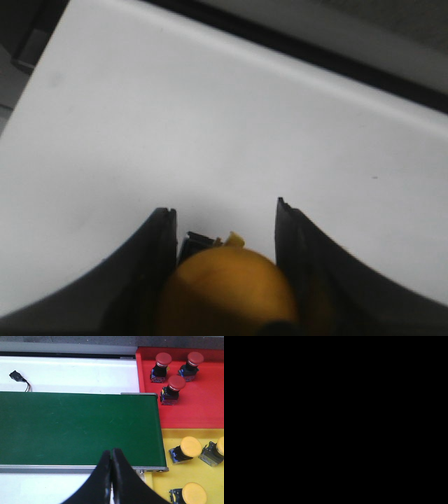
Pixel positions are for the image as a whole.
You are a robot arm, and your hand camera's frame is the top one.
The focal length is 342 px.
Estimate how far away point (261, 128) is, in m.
0.233
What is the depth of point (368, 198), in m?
0.230
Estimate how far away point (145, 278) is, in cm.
8.4
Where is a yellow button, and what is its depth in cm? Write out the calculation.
Pixel: (227, 290)
Opposite edges: (162, 290), (292, 290)
Size in pixels = 292 - 162 = 130 px
Physical size ≈ 3.7 cm
Distance = focal length × physical size / size in pixels = 342 × 3.7 / 130 = 9.7 cm
